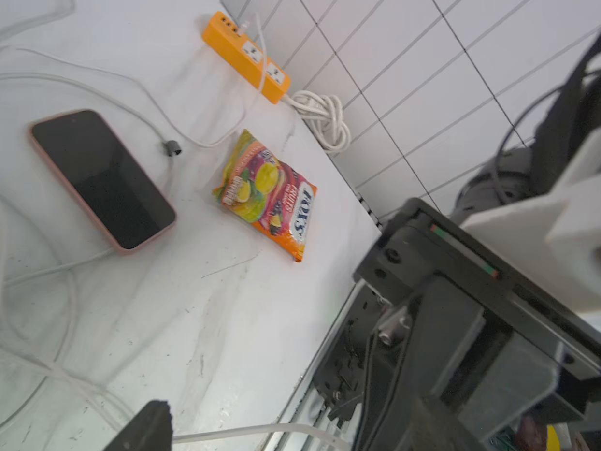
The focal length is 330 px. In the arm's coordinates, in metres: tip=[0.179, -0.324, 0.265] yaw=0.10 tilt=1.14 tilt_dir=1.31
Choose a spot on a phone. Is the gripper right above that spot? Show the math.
Phone: pixel (102, 186)
Spot straight below the gripper: (92, 426)
Gap right in the image: about -0.046 m (measured in the arm's xy plane; from this camera angle, the point appears right of the landing spot)
Gap up in the image: about 0.194 m
Image right, in the arm's axes = (cos(yaw), sin(yaw)) = (cos(0.10), sin(0.10)) = (0.995, 0.100)
Image up, in the arm's axes = (-sin(yaw), cos(yaw)) = (-0.100, 0.995)
Move = gap right * image right + gap up * image up = -0.046 * (0.995, 0.100) + 0.194 * (-0.100, 0.995) = (-0.065, 0.188) m
New position = tip + move = (0.179, -0.324) + (-0.065, 0.188) = (0.114, -0.136) m
Length of the move = sqrt((-0.065)^2 + 0.188^2) = 0.199 m
Lined up (within 0.02 m)? 0.199 >= 0.02, so no
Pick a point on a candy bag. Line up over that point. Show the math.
Candy bag: pixel (265, 196)
Spot straight below the gripper: (92, 426)
Gap right in the image: about 0.139 m
Gap up in the image: about 0.252 m
Image right, in the arm's axes = (cos(yaw), sin(yaw)) = (cos(0.10), sin(0.10)) = (0.995, 0.100)
Image up, in the arm's axes = (-sin(yaw), cos(yaw)) = (-0.100, 0.995)
Move = gap right * image right + gap up * image up = 0.139 * (0.995, 0.100) + 0.252 * (-0.100, 0.995) = (0.113, 0.265) m
New position = tip + move = (0.179, -0.324) + (0.113, 0.265) = (0.292, -0.059) m
Length of the move = sqrt(0.113^2 + 0.265^2) = 0.288 m
Lined up already (within 0.02 m)? 0.288 >= 0.02, so no
